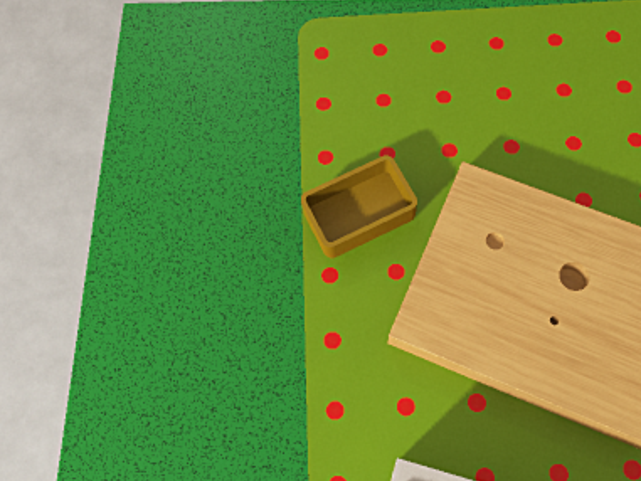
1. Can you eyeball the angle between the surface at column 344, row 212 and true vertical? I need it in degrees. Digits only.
90
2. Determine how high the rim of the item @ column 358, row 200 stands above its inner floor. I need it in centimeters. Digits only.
1.9
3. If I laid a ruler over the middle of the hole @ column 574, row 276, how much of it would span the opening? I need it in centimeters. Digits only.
2.0
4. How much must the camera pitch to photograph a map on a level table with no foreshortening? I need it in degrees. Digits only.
21
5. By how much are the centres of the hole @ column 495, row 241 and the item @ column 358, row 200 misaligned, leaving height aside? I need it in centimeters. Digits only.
9.5
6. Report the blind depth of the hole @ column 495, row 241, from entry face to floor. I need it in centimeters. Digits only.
0.5
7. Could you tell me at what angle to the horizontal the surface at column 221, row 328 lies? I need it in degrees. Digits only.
0
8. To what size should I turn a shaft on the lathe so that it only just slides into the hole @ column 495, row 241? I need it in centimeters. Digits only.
1.2
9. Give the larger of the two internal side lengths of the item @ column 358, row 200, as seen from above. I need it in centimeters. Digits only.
6.5
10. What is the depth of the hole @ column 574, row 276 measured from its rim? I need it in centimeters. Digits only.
1.4
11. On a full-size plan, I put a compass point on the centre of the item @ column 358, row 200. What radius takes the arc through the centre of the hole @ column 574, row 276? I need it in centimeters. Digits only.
15.1
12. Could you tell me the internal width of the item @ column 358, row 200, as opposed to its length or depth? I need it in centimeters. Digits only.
3.8
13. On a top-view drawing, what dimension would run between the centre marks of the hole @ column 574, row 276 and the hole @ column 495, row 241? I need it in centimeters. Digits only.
5.5
